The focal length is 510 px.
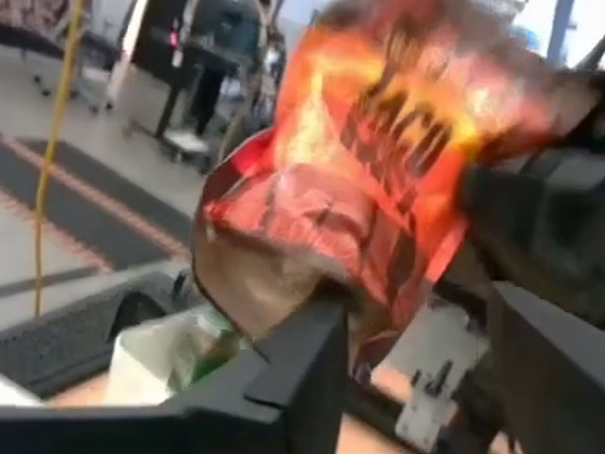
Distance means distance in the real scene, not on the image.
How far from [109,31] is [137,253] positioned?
3.38 meters

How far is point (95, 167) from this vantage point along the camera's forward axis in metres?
3.56

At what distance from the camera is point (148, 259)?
8.751 feet

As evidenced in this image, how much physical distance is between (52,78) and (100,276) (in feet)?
11.92

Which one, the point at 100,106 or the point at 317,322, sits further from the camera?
the point at 100,106

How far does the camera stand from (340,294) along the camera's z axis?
10.4cm

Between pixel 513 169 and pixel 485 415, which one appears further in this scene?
pixel 485 415

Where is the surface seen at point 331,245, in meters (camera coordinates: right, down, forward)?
(0.006, 0.004, 0.106)

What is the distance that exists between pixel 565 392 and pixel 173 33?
16.847 feet

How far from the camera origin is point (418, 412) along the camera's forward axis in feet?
2.12

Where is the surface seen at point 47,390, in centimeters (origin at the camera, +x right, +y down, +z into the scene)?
(-22.3, 14.5, 47.8)

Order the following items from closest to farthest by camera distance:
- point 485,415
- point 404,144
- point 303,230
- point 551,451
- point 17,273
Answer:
point 551,451 < point 303,230 < point 404,144 < point 485,415 < point 17,273

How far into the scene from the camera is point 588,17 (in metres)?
3.26

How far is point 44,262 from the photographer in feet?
7.47

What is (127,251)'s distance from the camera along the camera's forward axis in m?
2.65

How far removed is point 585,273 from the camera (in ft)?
0.54

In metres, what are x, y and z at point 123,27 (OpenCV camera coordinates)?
(-1.692, -1.921, 5.087)

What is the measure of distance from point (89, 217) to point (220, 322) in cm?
256.7

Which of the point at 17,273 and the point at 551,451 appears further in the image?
the point at 17,273

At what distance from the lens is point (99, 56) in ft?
17.11

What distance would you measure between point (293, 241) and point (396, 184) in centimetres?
4.0

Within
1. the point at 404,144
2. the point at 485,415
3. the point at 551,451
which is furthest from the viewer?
the point at 485,415
